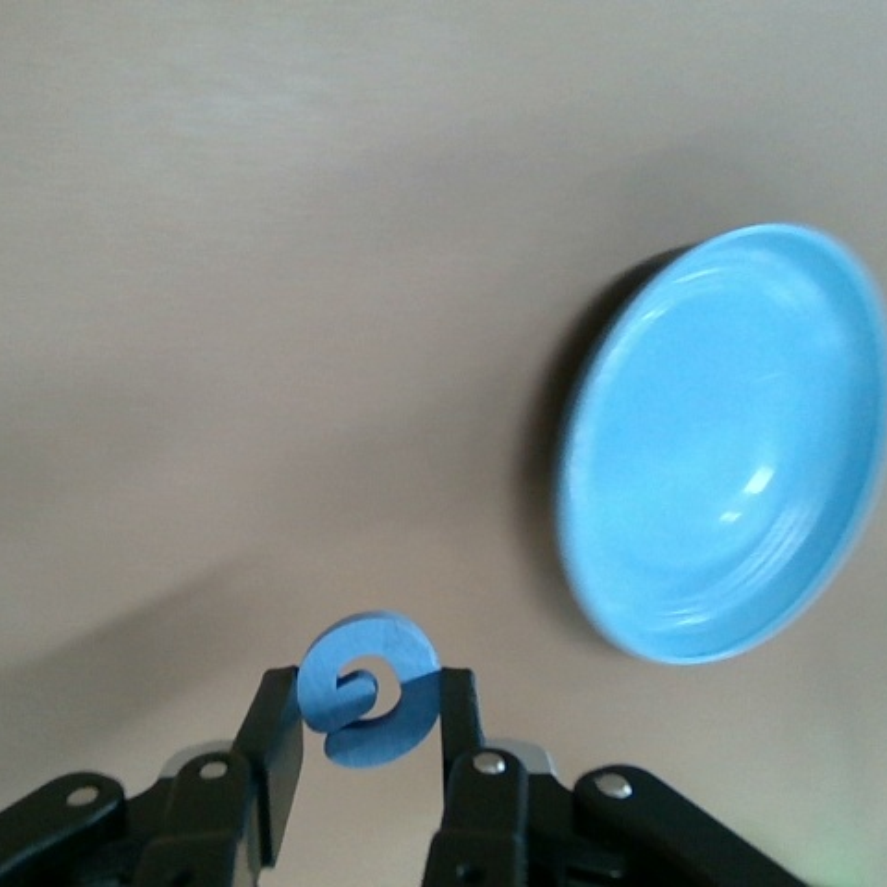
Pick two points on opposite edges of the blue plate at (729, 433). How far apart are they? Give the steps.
Physical span ≈ 19.5 cm
Edges: (653, 658), (796, 228)
Span in the image = sqrt((796 - 653)^2 + (658 - 228)^2) = 453 px
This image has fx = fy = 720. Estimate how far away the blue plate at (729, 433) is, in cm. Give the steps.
Distance = focal length * physical span / span in the image = 720 * 19.5 / 453 = 31.0 cm
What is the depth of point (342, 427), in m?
0.26
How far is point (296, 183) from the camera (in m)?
0.23
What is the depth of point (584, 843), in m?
0.10
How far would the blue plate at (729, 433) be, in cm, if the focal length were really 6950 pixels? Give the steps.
Distance = focal length * physical span / span in the image = 6950 * 19.5 / 453 = 299.2 cm
